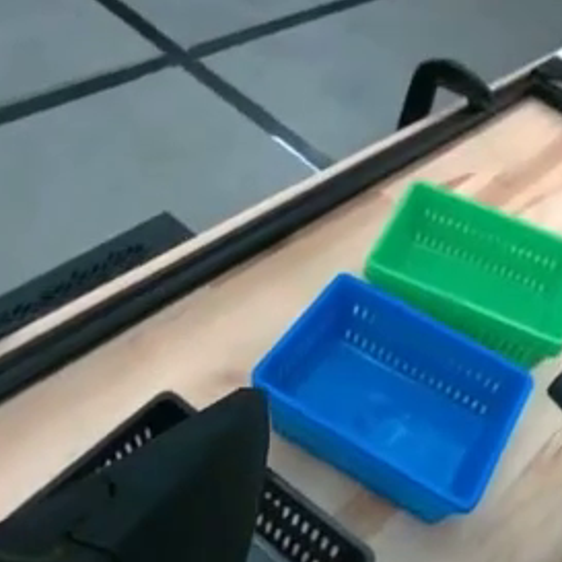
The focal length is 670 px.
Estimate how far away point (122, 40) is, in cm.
217.5
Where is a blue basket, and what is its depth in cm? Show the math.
Pixel: (396, 396)
Edge pixels: (346, 470), (432, 322)
Span in pixels = sqrt((432 - 346)**2 + (470 - 322)**2) = 171 px
Actual span ~ 11.8 cm
Distance from the camera = focal length * actual span / span in pixels = 670 * 11.8 / 171 = 46.2 cm
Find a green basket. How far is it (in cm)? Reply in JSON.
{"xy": [468, 262], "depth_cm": 57.2}
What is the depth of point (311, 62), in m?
2.29
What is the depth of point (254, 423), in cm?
9.6
